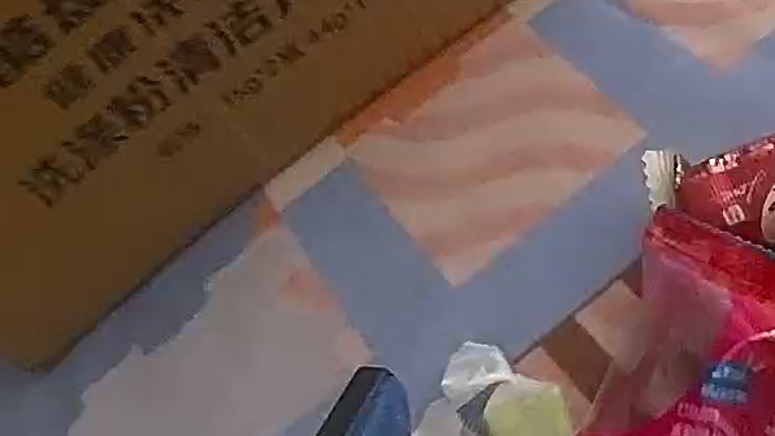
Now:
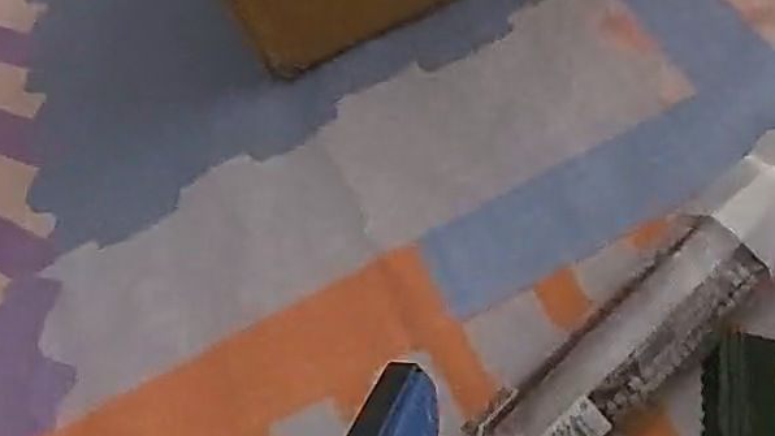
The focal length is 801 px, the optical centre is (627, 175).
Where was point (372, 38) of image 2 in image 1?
[102, 319]
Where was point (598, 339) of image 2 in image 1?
out of view
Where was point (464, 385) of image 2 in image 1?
out of view
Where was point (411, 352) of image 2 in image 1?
out of view
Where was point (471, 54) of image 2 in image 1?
[177, 331]
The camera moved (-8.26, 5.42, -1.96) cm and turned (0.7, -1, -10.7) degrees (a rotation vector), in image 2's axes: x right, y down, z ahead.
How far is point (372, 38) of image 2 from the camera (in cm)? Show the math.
Same point in image 1: (102, 319)
Lens distortion: too large to triangulate
Estimated depth ≈ 21.6 cm
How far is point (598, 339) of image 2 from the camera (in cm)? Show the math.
Same point in image 1: out of view, so can't triangulate
Estimated depth ≈ 14.8 cm
